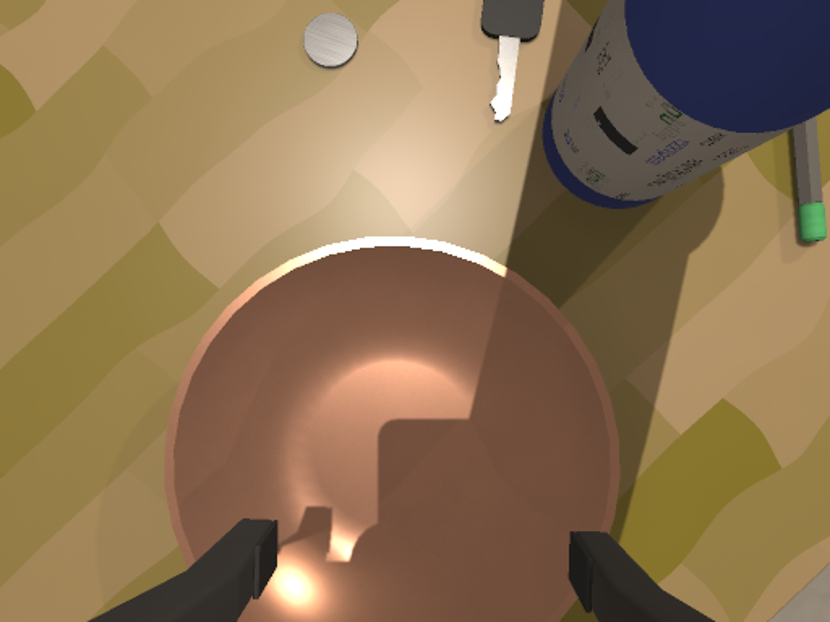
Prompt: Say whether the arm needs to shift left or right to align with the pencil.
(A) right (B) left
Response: (A)

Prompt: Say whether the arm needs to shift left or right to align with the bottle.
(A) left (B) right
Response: (B)

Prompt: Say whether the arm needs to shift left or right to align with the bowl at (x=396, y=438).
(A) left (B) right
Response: (A)

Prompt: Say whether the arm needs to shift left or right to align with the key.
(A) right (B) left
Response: (A)

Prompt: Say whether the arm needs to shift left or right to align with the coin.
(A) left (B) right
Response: (A)

